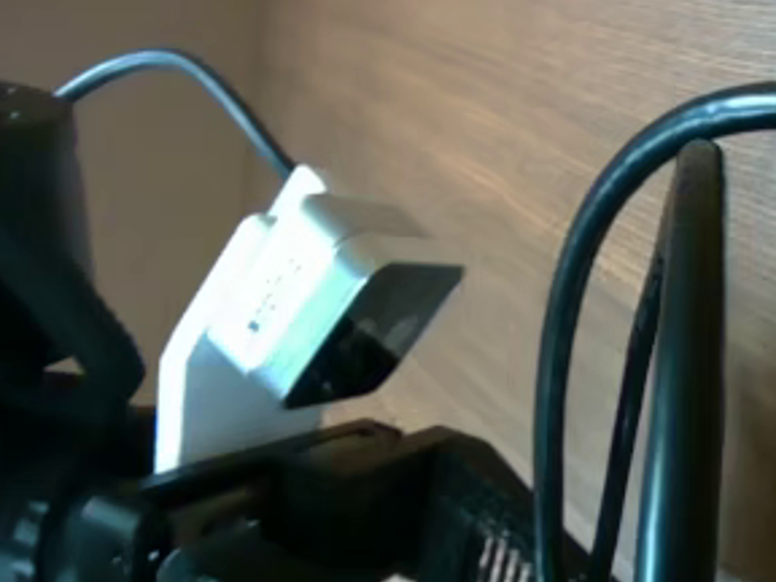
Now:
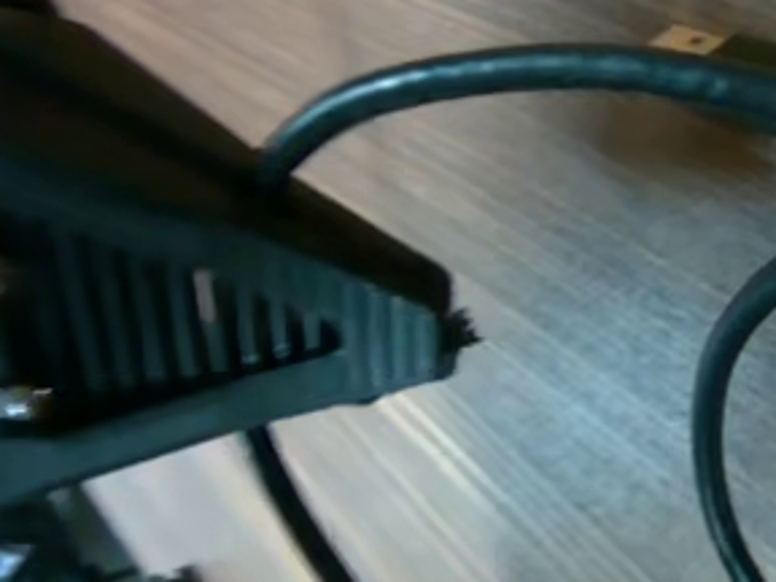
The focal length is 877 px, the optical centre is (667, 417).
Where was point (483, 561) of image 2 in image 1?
out of view
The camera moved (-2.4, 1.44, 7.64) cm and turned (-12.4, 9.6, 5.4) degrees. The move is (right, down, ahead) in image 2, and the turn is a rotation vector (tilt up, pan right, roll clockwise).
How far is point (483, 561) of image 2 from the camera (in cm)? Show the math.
Match in image 1: out of view, so can't triangulate
Depth by eye ≈ 27.0 cm
